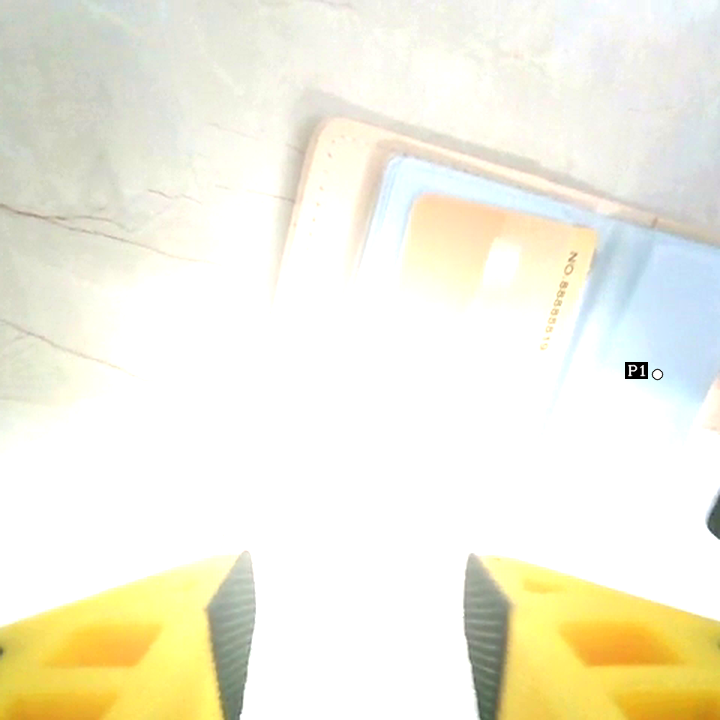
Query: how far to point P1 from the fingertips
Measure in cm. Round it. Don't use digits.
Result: thirteen centimetres
